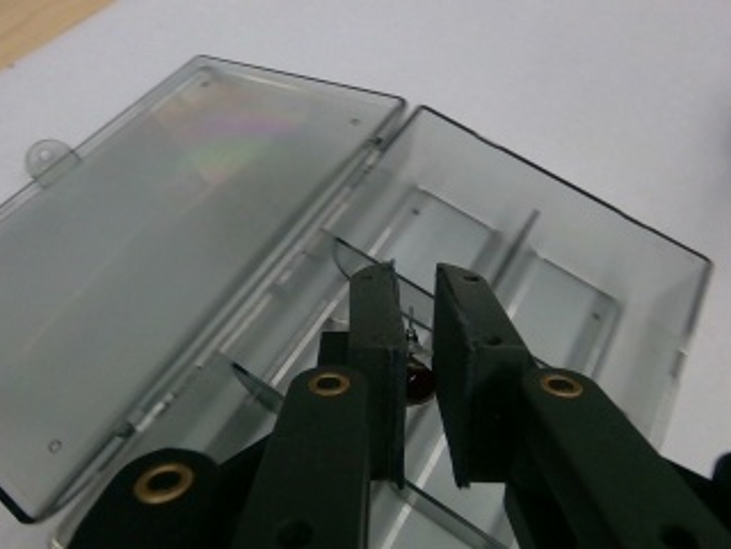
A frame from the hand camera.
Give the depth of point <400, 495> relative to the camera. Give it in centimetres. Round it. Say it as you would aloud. seventeen centimetres
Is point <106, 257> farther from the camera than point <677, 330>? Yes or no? yes
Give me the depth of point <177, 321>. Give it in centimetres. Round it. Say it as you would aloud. nineteen centimetres
